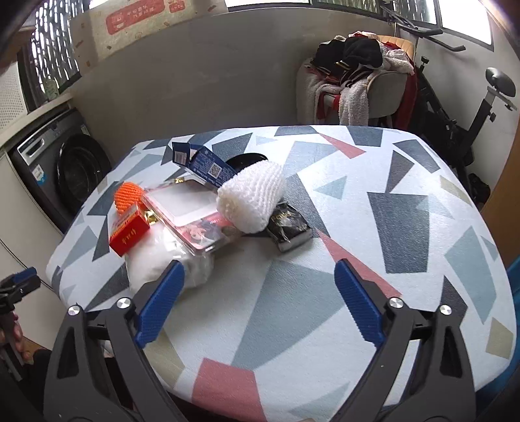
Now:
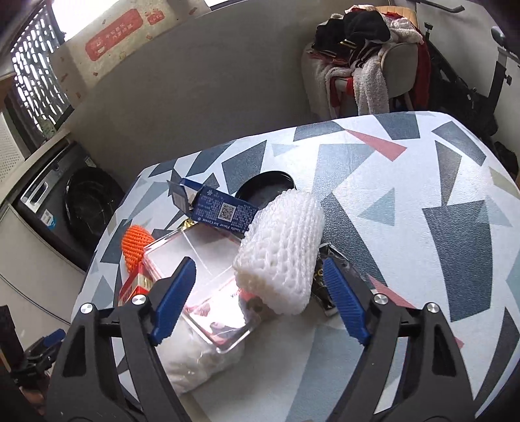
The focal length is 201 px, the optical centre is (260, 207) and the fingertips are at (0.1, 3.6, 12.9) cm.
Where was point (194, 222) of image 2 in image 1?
[185, 179]
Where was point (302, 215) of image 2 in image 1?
[271, 174]
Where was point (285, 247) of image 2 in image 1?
[256, 186]
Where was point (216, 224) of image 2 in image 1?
[205, 177]
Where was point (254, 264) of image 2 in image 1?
[232, 189]
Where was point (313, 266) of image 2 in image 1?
[272, 203]
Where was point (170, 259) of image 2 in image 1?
[164, 197]
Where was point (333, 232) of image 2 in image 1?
[291, 197]
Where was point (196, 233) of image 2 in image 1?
[187, 185]
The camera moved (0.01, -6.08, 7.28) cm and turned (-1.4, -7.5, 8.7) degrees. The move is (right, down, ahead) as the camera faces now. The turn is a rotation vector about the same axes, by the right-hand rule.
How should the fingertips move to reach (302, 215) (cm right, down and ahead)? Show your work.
In image 1: (271, 174)
Lens distortion: small
Corrected for the turn = (271, 174) rotated by (1.4, 7.5, -8.7) degrees = (292, 165)
Parallax in y = 165 - 215 = -50 px
Pixels from centre = 165 - 207 = -42 px
Depth = (focal length · move down - pixels from centre · move ahead) / parallax = (201 · (-6.08) - (-42) · 7.28) / (-50) = (-1222.08 - (-305.76)) / (-50) = -916.32 / (-50) = 18.3 cm
Right of the camera = (x - centre x) · depth / focal length = (302 - 260) · 18.3 / 201 = 3.8 cm
Down from the camera = (y - centre y) · depth / focal length = (215 - 207) · 18.3 / 201 = 0.7 cm
Offset = (right, down, depth) - fingertips = (3.8, 0.7, 18.3) - (0.1, 3.6, 12.9) = (3.7, -2.9, 5.4) cm
Between the fingers? no
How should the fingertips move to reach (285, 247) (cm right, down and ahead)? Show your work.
In image 1: (256, 186)
Lens distortion: small
Corrected for the turn = (256, 186) rotated by (1.4, 7.5, -8.7) degrees = (279, 180)
Parallax in y = 180 - 247 = -67 px
Pixels from centre = 180 - 207 = -27 px
Depth = (focal length · move down - pixels from centre · move ahead) / parallax = (201 · (-6.08) - (-27) · 7.28) / (-67) = (-1222.08 - (-196.56)) / (-67) = -1025.52 / (-67) = 15.3 cm
Right of the camera = (x - centre x) · depth / focal length = (285 - 260) · 15.3 / 201 = 1.9 cm
Down from the camera = (y - centre y) · depth / focal length = (247 - 207) · 15.3 / 201 = 3.0 cm
Offset = (right, down, depth) - fingertips = (1.9, 3.0, 15.3) - (0.1, 3.6, 12.9) = (1.8, -0.6, 2.4) cm
Between the fingers? no
